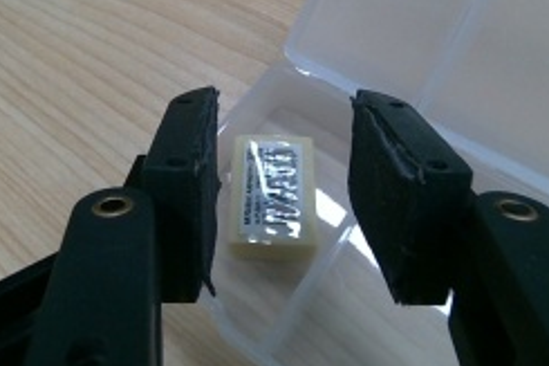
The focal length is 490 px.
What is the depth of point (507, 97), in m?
0.13
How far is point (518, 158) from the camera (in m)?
0.13
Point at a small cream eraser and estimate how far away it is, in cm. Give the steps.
Position in the image: (272, 176)
Edges: (273, 135), (273, 259)
Apparent size = 259 - 135 = 124 px
Real size ~ 3.4 cm
Distance = focal length * real size / apparent size = 490 * 3.4 / 124 = 13.4 cm
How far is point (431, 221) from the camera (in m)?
0.07
